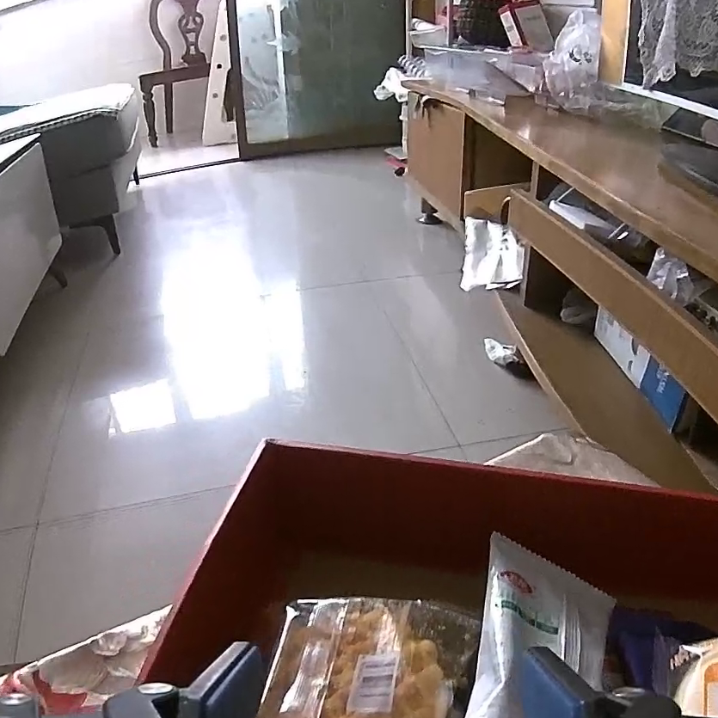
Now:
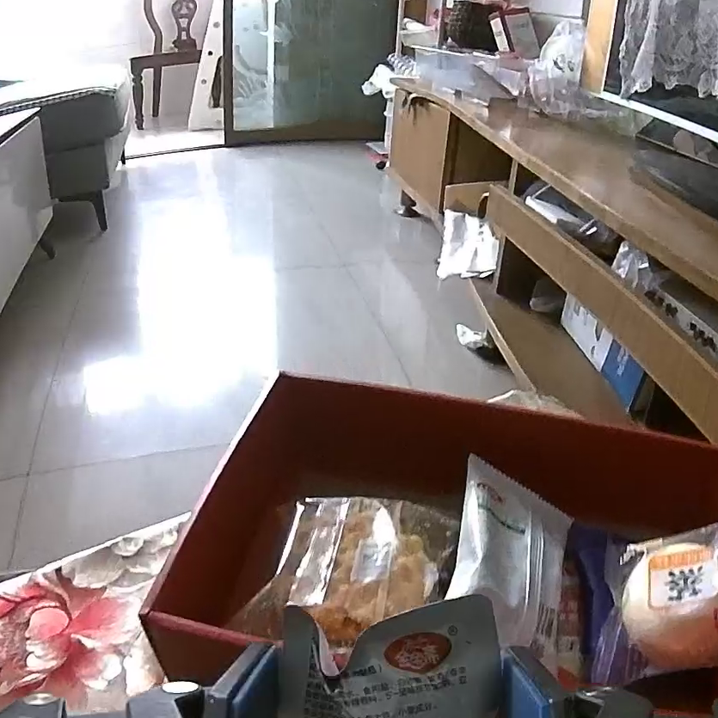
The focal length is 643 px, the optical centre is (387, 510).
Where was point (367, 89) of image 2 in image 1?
[380, 94]
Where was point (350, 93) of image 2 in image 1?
[366, 99]
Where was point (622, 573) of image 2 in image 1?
[673, 679]
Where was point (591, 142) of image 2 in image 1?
[615, 138]
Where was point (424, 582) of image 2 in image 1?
[436, 706]
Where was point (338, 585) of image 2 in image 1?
[332, 717]
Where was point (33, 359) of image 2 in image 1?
[44, 396]
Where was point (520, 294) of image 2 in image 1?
[550, 305]
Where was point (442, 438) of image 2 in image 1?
[460, 511]
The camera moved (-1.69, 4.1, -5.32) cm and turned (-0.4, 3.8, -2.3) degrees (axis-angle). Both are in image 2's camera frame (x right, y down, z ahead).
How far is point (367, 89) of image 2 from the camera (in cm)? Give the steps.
In image 1: (380, 94)
Lens distortion: too large to triangulate
Estimated depth ≈ 166.7 cm
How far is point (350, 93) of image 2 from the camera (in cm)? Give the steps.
In image 1: (366, 99)
Lens distortion: too large to triangulate
Estimated depth ≈ 227.4 cm
